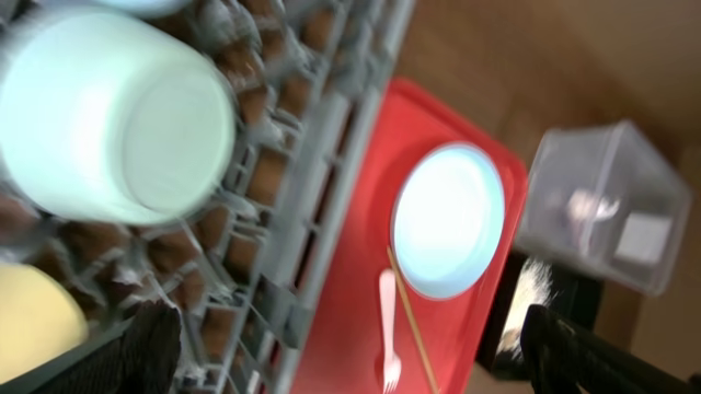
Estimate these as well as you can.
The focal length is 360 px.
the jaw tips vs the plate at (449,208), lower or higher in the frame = lower
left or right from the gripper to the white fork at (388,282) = right
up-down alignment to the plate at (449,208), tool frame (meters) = 0.133 down
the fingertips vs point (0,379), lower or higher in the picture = higher
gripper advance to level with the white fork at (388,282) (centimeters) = 24.7
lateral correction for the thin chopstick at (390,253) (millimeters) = 44 right
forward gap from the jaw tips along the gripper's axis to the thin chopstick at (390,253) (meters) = 0.262
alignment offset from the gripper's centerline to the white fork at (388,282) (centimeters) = 4.2 right, 19.0 down
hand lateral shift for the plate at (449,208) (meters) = 0.122 right
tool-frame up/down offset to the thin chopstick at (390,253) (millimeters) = 160 down
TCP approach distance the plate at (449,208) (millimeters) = 319
